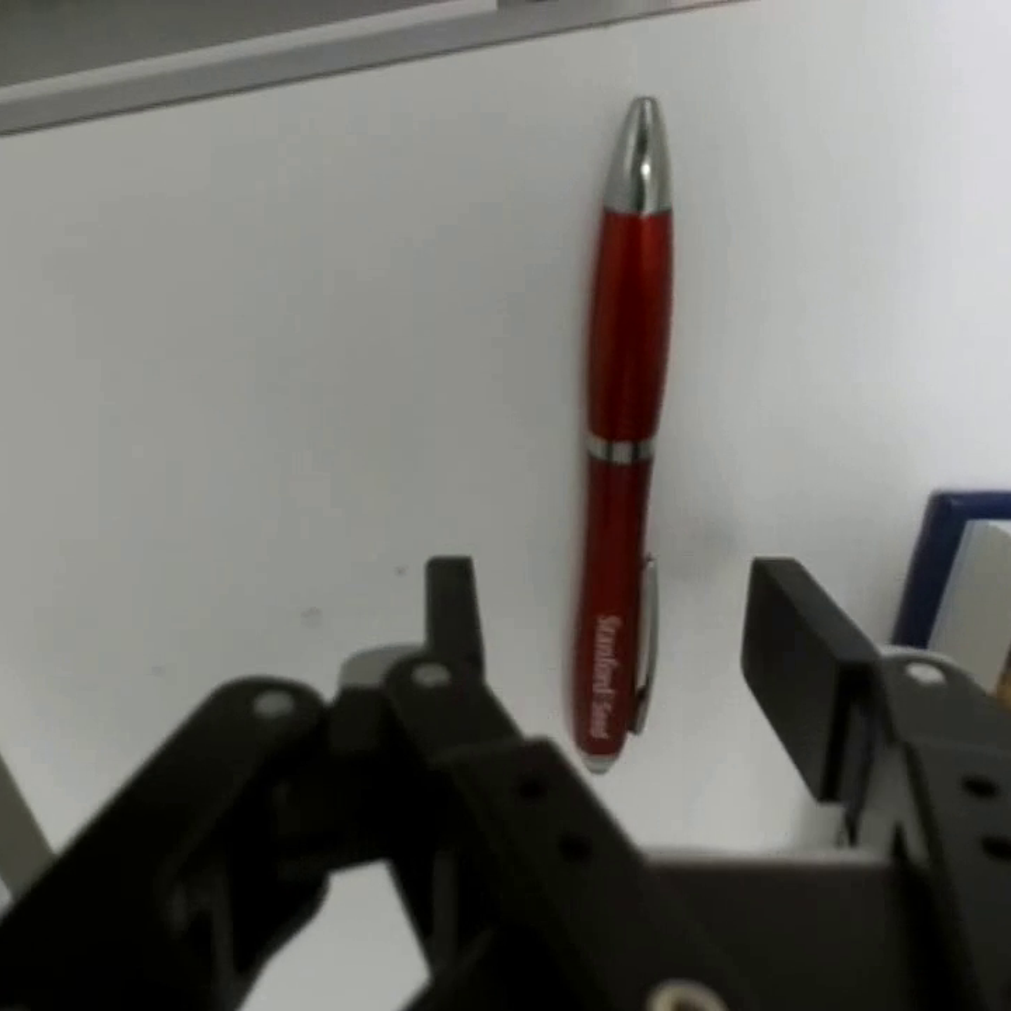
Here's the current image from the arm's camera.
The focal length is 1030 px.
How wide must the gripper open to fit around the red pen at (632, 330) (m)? 0.011
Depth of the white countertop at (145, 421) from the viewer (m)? 0.190
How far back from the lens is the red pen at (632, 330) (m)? 0.165
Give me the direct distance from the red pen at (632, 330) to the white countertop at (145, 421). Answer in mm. 89
